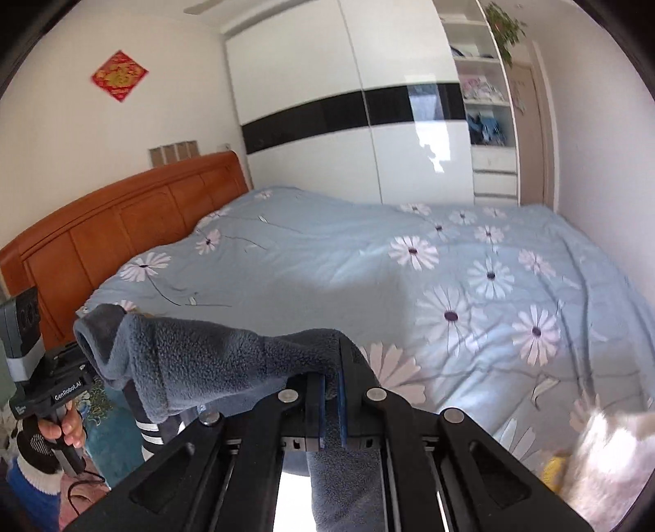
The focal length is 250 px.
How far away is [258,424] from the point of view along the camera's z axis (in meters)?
0.07

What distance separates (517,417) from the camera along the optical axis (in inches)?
10.39

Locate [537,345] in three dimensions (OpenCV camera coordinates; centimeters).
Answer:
(43.6, 13.3, 37.0)

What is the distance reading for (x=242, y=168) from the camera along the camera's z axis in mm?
1892

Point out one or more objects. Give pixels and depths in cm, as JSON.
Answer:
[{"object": "bed", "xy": [369, 262], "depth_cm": 85.8}, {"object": "headboard", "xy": [123, 229], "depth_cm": 92.7}]

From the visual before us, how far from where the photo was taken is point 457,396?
1.131ft

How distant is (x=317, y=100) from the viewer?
1.49 m

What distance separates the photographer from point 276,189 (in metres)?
1.62

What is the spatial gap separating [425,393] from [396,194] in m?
1.58

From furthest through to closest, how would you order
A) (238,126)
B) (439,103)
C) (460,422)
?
(238,126) > (439,103) > (460,422)

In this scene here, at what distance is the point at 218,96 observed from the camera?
1.53 metres

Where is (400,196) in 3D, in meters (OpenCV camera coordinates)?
(0.537, -0.605, 1.677)

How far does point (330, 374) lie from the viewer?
9.7 centimetres

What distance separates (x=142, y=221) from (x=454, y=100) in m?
2.00

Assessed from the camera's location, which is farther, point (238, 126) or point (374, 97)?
point (238, 126)

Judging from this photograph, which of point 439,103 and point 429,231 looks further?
point 439,103

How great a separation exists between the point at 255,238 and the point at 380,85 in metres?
1.33

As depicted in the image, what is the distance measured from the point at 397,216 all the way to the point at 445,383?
3.296 ft
